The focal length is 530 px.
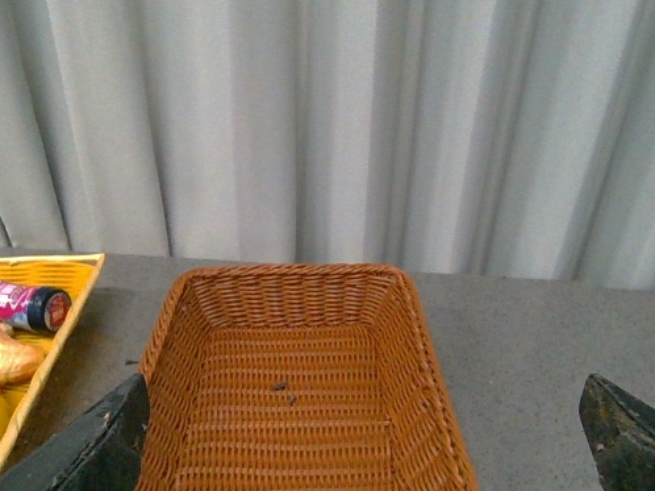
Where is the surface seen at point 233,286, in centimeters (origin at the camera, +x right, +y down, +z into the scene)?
(-9.8, 4.3, 54.2)

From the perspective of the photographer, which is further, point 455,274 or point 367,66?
point 455,274

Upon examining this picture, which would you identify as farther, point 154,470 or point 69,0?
point 69,0

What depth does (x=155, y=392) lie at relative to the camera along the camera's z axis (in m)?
0.40

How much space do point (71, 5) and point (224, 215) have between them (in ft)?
0.90

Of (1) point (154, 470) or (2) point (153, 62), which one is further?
(2) point (153, 62)

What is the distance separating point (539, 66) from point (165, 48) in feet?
1.39

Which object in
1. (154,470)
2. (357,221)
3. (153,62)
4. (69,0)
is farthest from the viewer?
(357,221)

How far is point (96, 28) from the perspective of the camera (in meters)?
0.54

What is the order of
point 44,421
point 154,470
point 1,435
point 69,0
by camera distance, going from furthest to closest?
point 69,0 > point 44,421 > point 1,435 > point 154,470

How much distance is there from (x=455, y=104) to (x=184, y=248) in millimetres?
387

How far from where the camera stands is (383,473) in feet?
1.29

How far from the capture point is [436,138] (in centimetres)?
64.0

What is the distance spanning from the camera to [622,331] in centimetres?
59.3

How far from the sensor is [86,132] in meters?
0.60

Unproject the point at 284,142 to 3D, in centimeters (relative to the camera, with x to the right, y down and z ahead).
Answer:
(-5.0, -11.9, 61.8)

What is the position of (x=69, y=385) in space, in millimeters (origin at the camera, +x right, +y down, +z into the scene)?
(-244, 132, 480)

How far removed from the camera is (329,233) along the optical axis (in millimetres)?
688

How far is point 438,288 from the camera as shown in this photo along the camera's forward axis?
660 millimetres

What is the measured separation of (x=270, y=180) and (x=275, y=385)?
0.854 feet

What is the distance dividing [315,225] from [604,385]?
0.60 meters

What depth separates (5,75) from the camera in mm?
579

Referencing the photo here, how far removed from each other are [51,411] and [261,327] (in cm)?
21.1
